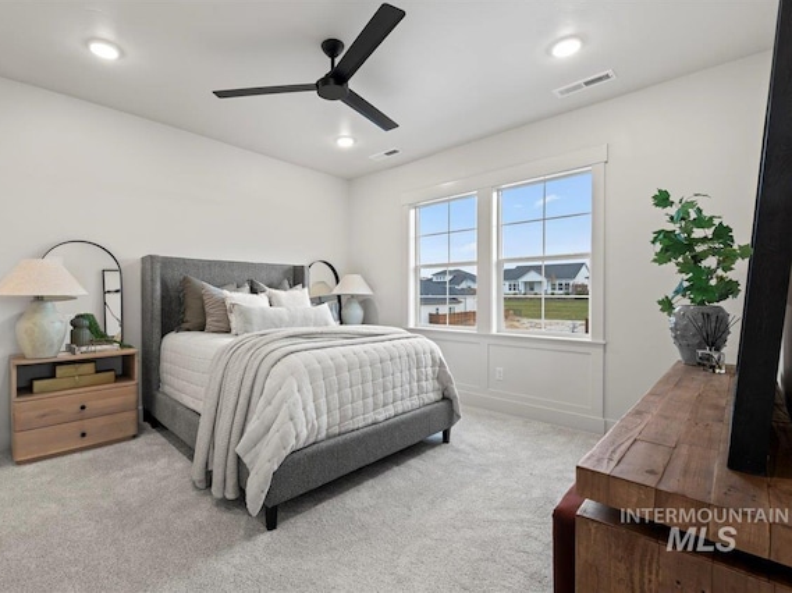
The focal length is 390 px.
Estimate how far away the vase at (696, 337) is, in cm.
176.2
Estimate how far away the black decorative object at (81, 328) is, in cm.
293.8
